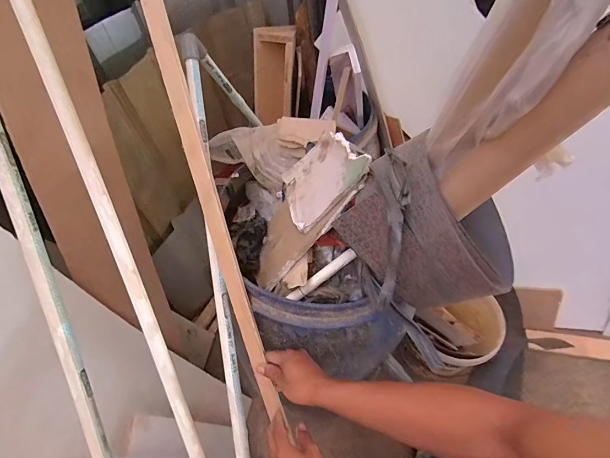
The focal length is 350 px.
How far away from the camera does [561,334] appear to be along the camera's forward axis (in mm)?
1457

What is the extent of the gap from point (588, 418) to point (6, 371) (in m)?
1.724

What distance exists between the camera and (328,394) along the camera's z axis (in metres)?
0.534

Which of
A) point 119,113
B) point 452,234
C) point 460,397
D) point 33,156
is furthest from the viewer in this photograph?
point 119,113

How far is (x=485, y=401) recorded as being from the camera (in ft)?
1.306

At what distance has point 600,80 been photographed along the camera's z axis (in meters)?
0.330

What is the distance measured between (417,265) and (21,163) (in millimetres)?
790

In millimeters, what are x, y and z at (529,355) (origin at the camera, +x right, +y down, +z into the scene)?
(884, 496, 1360)

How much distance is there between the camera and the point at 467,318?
127.5cm

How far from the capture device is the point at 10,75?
668mm

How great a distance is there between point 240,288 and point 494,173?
0.409m

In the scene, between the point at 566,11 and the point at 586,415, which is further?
the point at 586,415

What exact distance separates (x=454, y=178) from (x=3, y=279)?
0.813 metres

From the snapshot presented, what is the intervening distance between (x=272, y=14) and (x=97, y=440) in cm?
124.4

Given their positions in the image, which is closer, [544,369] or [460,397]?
[460,397]

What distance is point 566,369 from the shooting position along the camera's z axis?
1326 mm

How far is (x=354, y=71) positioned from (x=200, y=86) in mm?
458

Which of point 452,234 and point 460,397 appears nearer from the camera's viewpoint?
point 460,397

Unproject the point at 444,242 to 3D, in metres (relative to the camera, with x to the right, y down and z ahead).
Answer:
(0.196, 0.019, 0.488)

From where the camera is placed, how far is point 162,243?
127.4 centimetres

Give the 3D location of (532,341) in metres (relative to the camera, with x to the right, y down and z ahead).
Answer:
(0.906, 0.447, 1.380)

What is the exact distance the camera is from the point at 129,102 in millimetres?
1018

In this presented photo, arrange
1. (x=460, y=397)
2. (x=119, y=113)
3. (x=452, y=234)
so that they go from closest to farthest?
1. (x=460, y=397)
2. (x=452, y=234)
3. (x=119, y=113)
